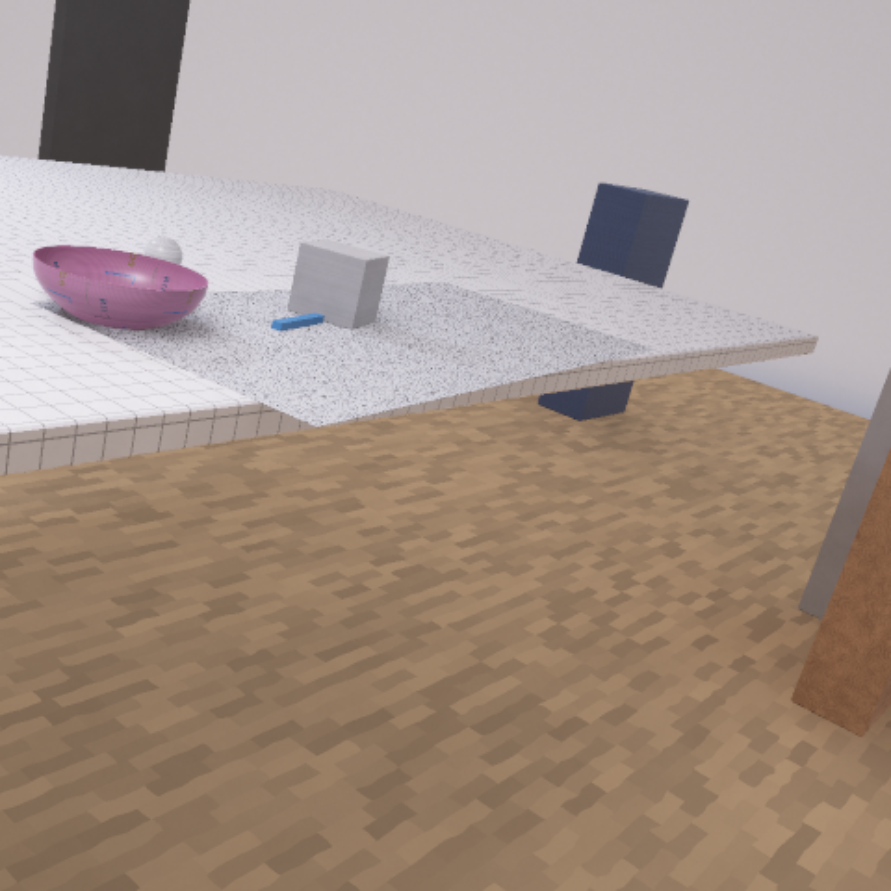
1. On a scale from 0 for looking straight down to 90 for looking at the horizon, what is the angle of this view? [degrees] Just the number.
73
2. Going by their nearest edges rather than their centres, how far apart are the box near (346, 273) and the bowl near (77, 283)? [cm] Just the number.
14.1
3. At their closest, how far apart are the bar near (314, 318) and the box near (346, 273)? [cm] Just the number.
0.6
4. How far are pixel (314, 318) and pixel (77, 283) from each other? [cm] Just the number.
26.7
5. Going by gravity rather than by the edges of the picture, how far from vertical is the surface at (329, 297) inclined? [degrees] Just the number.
0
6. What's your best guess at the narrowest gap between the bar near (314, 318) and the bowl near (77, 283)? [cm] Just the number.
8.0
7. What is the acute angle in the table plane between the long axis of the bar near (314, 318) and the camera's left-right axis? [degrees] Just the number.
67
